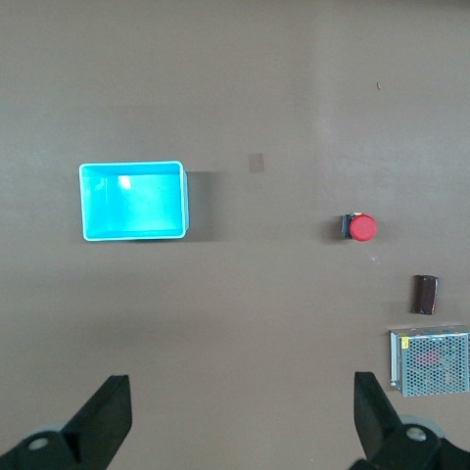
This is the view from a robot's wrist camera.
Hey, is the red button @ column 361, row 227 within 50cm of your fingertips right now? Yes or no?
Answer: yes
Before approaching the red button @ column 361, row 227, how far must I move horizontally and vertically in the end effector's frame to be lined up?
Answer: right 14.2cm, up 4.6cm
